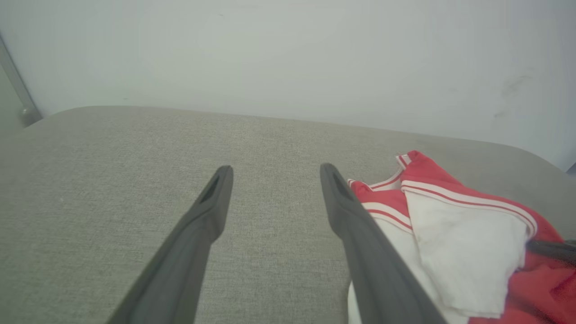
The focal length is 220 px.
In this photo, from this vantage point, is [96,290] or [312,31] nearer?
[96,290]

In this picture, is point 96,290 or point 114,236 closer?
point 96,290

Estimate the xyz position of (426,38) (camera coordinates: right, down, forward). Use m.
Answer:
(0.354, -0.294, 0.542)

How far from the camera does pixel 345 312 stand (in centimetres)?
17.6

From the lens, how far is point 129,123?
374 mm

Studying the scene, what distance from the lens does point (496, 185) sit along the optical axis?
0.342m

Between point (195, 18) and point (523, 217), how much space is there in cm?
64.8

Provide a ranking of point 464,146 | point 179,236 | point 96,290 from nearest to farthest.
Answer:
point 179,236, point 96,290, point 464,146

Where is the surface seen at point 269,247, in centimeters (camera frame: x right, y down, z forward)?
(-1.6, 8.9, 21.0)

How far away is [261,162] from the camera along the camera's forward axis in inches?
12.34

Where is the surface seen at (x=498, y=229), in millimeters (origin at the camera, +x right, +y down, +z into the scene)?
(193, 68, 190)

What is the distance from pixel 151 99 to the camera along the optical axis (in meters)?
0.602

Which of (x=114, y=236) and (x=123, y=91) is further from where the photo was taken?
(x=123, y=91)

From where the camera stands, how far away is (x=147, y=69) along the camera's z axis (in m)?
0.557

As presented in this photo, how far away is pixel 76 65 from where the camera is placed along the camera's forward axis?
1.775 feet

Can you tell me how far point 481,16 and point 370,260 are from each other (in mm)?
749

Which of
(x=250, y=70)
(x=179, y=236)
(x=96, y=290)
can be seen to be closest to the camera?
(x=179, y=236)

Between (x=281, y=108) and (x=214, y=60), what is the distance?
21.3 cm

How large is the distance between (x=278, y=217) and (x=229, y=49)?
18.26 inches

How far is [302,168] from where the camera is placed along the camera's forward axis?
1.017 ft

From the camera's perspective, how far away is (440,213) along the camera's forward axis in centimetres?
22.2

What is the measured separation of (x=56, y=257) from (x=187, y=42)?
0.504m

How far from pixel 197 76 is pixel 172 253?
0.597 meters
